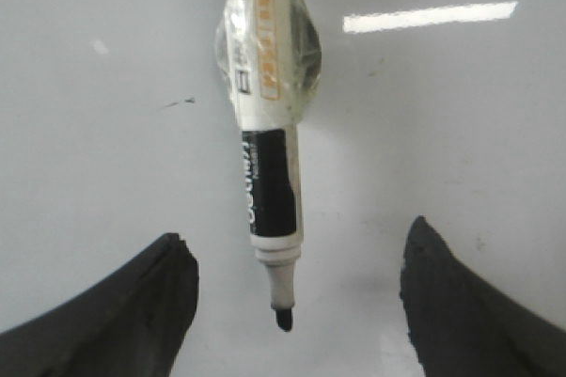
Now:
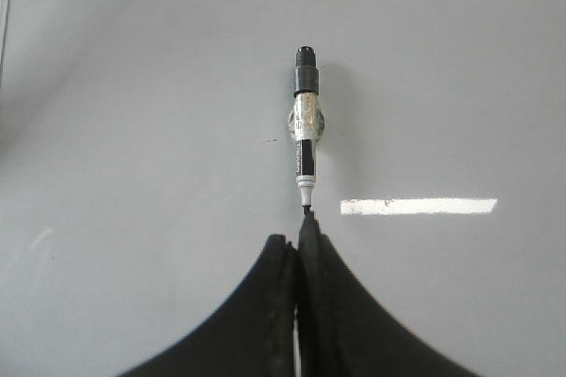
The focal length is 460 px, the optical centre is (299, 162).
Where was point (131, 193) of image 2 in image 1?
out of view
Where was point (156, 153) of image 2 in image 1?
out of view
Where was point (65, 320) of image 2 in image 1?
out of view
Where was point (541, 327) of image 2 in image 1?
out of view
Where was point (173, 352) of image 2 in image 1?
on the gripper
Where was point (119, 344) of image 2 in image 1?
out of view
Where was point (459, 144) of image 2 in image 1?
out of view
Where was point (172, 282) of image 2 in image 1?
out of view
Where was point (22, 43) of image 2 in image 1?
out of view
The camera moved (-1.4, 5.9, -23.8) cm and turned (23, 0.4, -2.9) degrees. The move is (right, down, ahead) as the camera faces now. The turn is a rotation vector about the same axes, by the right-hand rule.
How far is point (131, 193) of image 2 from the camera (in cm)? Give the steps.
Same point in image 1: out of view, so can't triangulate
Depth by eye: about 37.4 cm
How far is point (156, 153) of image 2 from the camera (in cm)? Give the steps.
Same point in image 1: out of view, so can't triangulate
Depth by eye: about 37.9 cm
